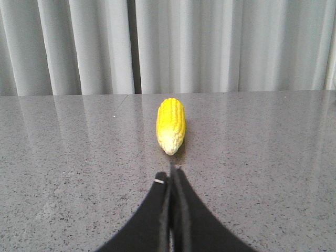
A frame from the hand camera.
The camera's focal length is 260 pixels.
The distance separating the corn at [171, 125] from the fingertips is twenty-seven centimetres.
